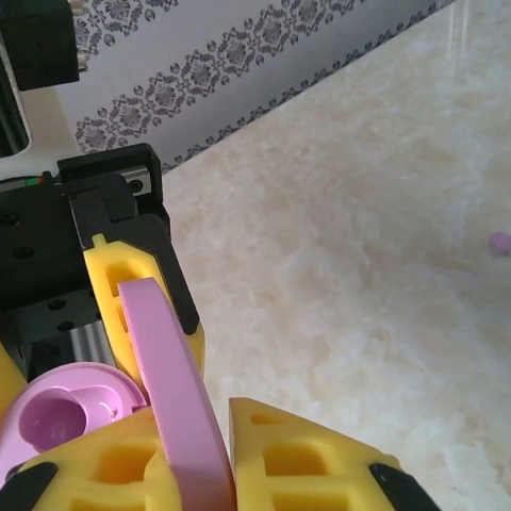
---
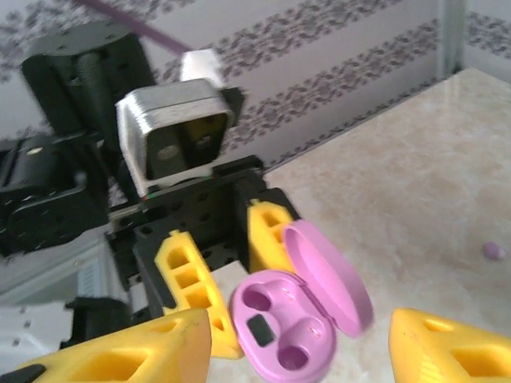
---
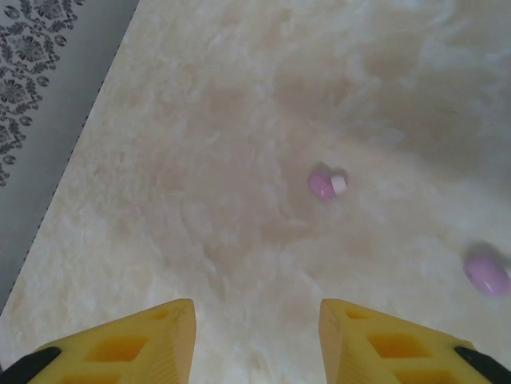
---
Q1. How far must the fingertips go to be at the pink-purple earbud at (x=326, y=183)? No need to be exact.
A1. About 14 cm

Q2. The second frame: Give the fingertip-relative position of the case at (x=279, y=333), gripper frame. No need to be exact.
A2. 1 cm left / 5 cm down / 5 cm forward

